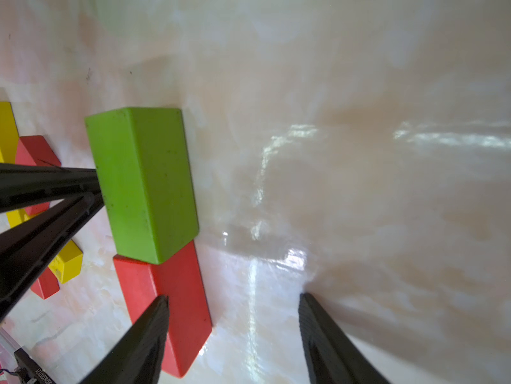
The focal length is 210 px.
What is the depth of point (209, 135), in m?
0.101
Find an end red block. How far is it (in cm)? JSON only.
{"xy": [45, 287], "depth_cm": 22.1}
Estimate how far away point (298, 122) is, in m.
0.082
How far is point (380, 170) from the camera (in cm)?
7.4
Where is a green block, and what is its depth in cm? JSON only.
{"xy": [137, 138], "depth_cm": 8.2}
